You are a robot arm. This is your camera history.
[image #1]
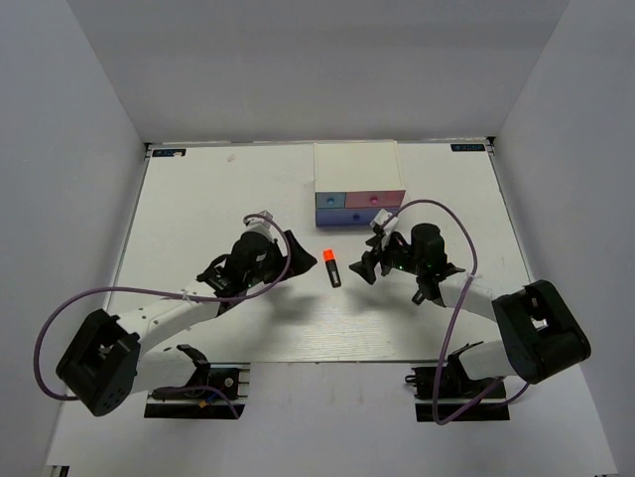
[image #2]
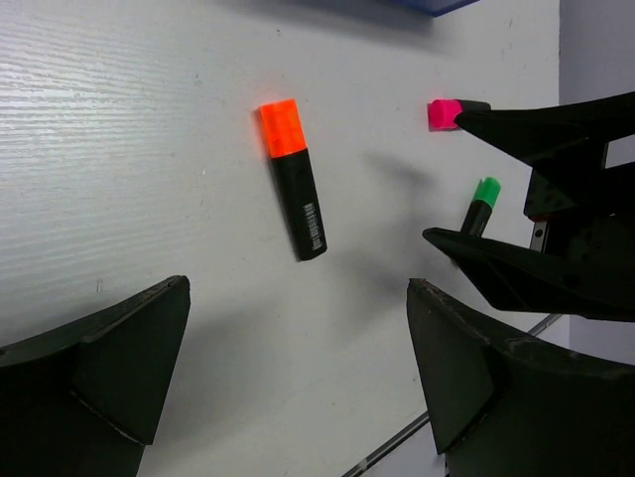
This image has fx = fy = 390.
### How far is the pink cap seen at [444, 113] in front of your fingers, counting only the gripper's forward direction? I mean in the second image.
Only counting the approach direction, the pink cap seen at [444, 113] is forward of the fingertip plane by 9.2 inches.

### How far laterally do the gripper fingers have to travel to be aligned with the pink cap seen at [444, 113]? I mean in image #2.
The sideways correction needed to align the end effector with the pink cap seen at [444, 113] is 5.0 inches right.

